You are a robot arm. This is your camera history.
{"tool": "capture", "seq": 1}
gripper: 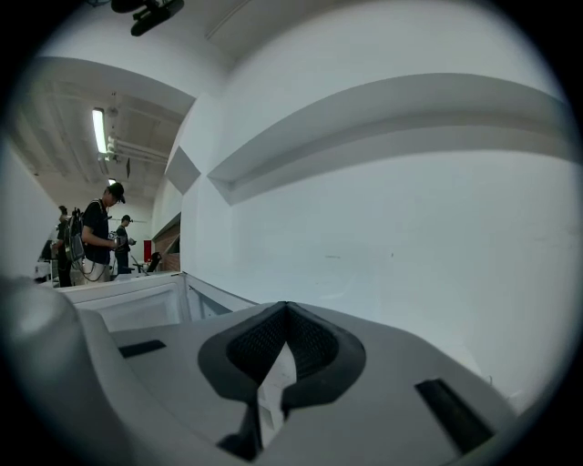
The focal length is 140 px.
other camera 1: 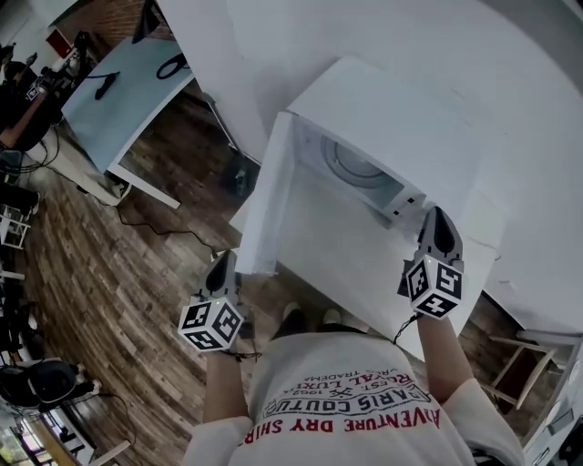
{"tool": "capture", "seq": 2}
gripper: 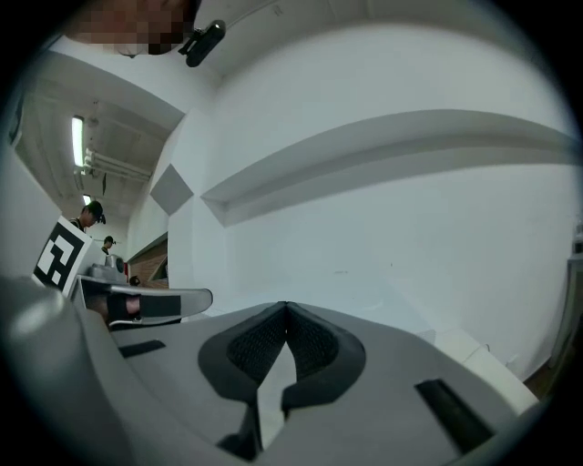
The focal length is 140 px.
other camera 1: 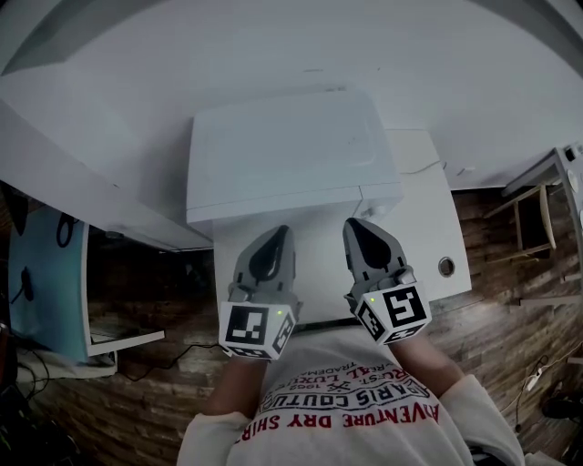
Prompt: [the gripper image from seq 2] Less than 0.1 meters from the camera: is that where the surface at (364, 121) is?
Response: no

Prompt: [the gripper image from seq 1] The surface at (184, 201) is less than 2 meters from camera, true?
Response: yes

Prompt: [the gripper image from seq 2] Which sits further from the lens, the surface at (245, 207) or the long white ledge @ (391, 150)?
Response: The surface at (245, 207).

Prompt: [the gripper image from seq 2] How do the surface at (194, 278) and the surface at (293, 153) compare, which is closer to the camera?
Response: That's the surface at (293, 153).

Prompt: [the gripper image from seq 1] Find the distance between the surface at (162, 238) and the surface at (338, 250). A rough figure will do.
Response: It's about 3.56 meters.

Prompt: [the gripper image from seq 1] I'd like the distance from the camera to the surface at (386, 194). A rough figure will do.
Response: About 0.34 meters from the camera.

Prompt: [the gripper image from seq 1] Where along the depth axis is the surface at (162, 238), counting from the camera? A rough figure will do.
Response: Depth: 2.38 meters.

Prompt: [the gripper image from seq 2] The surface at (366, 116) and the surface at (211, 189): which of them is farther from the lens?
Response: I'd go with the surface at (211, 189).

